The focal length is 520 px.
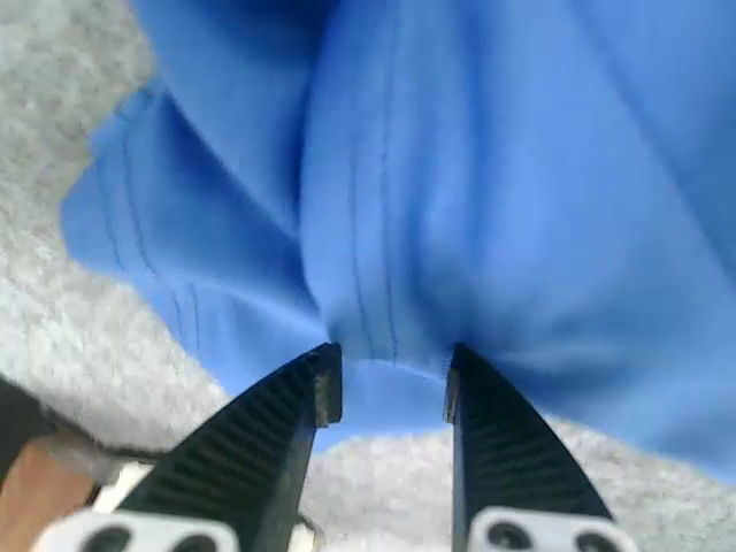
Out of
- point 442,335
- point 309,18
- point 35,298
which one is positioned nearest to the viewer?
point 309,18

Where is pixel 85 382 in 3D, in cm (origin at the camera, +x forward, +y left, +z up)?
(20.5, 11.5, -4.2)

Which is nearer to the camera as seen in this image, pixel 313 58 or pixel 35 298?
pixel 313 58

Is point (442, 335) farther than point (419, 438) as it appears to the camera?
No

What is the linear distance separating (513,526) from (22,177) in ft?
0.474

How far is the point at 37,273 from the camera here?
0.164 m

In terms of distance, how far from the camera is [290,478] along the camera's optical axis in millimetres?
95

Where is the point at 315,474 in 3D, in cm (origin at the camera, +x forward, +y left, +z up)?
(22.8, 2.8, -8.7)

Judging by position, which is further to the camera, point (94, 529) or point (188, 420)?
point (188, 420)

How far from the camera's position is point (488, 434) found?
0.097m

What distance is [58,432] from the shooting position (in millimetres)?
233

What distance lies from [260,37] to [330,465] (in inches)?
6.92

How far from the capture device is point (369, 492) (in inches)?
9.19

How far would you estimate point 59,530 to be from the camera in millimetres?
70

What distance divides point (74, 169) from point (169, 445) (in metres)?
0.143

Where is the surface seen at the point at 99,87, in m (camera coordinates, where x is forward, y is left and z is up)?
(0.116, 0.063, 0.042)

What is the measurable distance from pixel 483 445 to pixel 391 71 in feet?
0.229

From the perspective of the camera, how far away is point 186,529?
72 millimetres

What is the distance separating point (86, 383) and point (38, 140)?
11.2 centimetres

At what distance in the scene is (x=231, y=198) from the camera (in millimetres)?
124

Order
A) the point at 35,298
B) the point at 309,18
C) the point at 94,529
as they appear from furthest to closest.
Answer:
1. the point at 35,298
2. the point at 309,18
3. the point at 94,529

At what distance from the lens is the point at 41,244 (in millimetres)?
154

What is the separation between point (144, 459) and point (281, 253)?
0.168 m
